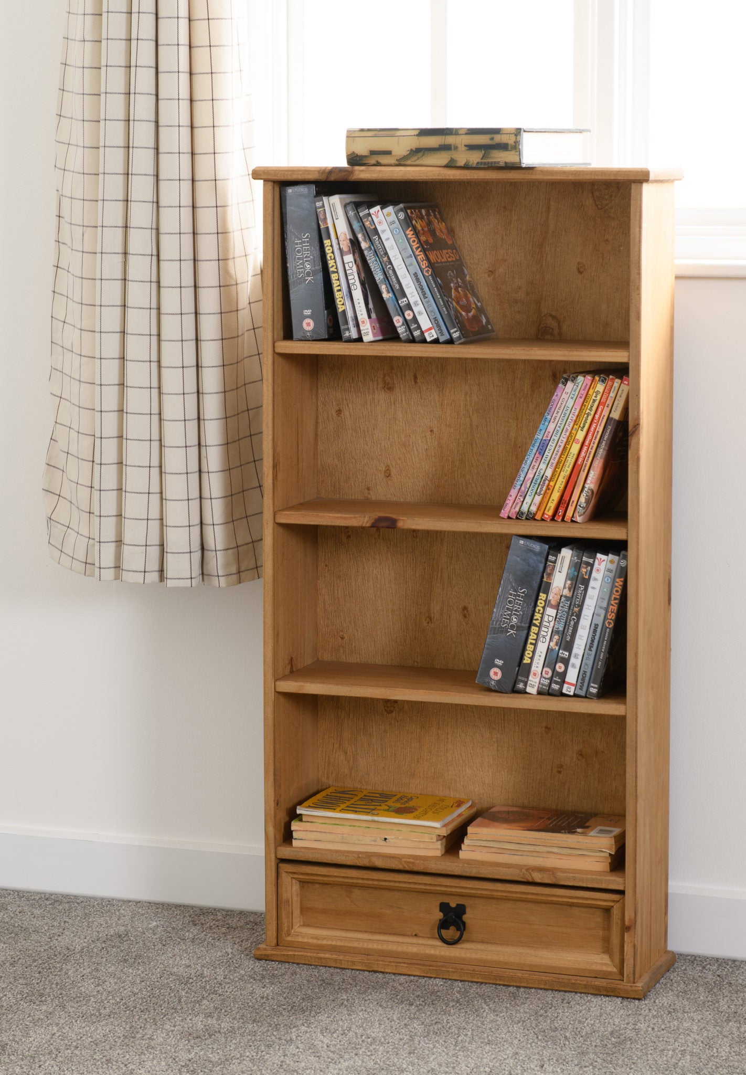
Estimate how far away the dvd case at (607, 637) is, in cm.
349.7
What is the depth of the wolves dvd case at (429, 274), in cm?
350.8
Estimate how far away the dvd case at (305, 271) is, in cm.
353.4
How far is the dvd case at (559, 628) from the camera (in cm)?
351.0
